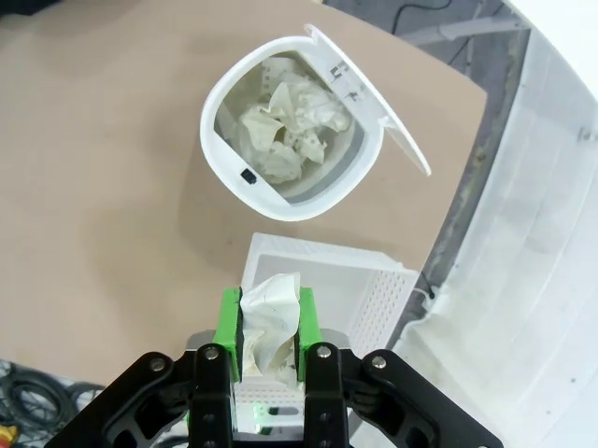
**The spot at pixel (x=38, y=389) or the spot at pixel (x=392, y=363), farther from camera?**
the spot at pixel (x=38, y=389)

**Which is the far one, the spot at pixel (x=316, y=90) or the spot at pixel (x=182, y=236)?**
the spot at pixel (x=182, y=236)

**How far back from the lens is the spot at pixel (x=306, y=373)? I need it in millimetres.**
97 mm

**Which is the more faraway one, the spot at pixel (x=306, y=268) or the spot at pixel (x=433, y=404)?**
the spot at pixel (x=306, y=268)

